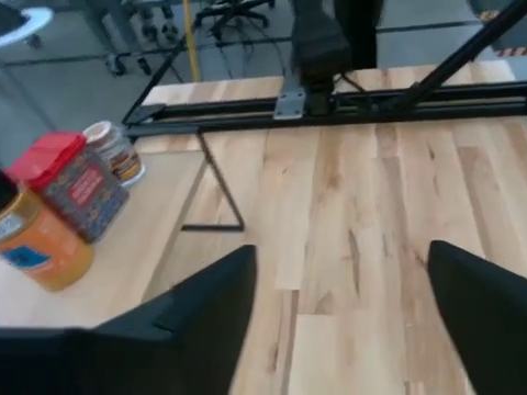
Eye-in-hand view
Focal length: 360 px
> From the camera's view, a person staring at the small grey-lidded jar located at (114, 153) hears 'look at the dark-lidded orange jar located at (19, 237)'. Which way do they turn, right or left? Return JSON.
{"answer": "left"}
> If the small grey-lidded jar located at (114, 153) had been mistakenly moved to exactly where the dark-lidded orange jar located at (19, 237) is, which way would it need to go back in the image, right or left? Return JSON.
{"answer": "right"}
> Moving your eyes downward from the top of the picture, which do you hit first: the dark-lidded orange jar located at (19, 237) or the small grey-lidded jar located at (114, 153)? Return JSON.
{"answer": "the small grey-lidded jar"}
